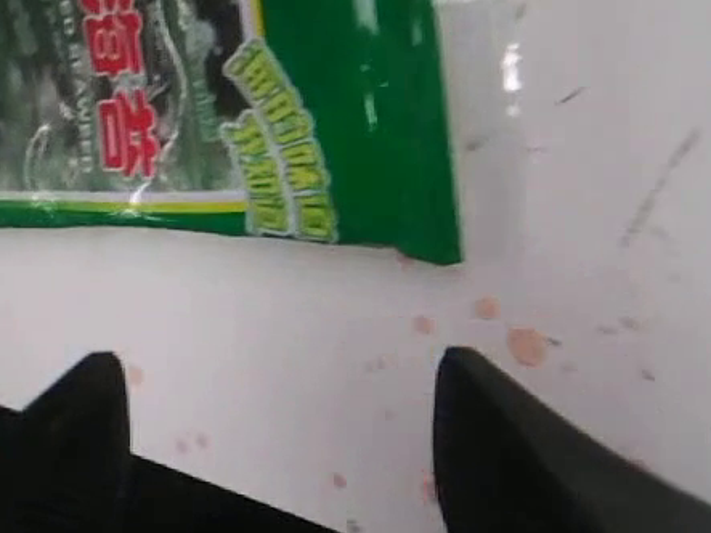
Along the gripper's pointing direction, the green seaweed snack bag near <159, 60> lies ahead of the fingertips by 13.0 cm.
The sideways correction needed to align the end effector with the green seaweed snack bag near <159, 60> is 3.1 cm to the left.
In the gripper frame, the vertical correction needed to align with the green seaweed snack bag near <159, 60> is 4.1 cm up.
